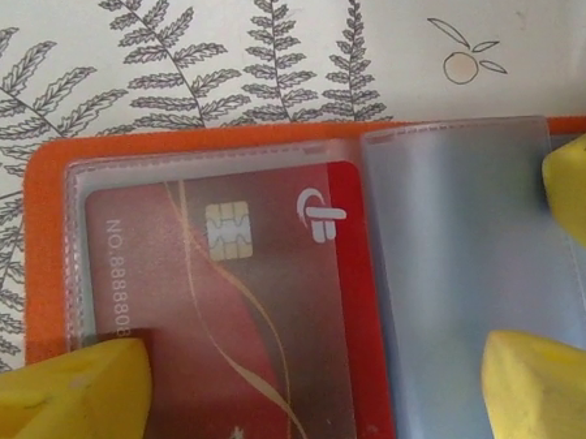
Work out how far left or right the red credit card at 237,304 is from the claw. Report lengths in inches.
Left by 0.6 in

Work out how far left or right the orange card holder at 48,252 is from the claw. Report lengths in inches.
Left by 2.1 in

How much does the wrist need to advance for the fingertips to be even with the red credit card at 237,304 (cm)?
0.8 cm

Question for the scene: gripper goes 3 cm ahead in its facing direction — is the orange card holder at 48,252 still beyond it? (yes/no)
No

